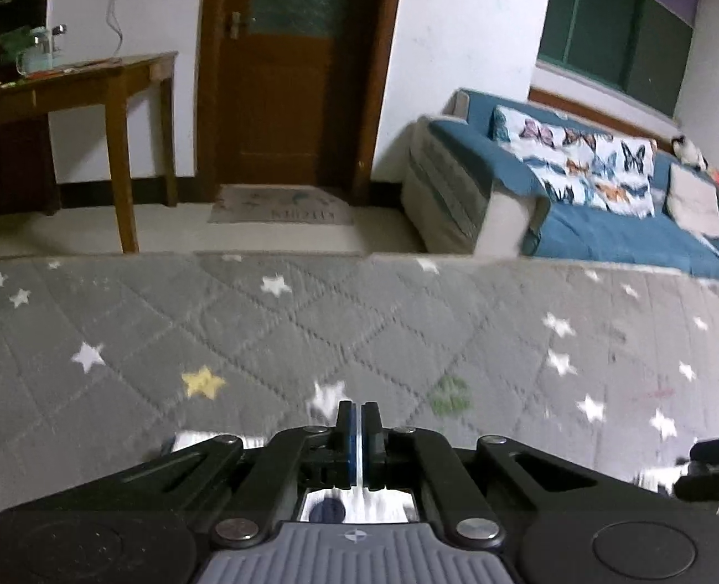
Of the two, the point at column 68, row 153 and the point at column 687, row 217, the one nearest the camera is the point at column 68, row 153.
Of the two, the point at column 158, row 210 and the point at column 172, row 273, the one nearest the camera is the point at column 172, row 273.
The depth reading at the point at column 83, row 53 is 4.5 feet.
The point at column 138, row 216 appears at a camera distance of 5.8 feet.
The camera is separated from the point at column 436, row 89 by 6.0 feet.
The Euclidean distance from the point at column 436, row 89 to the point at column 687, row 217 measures 6.0 feet.
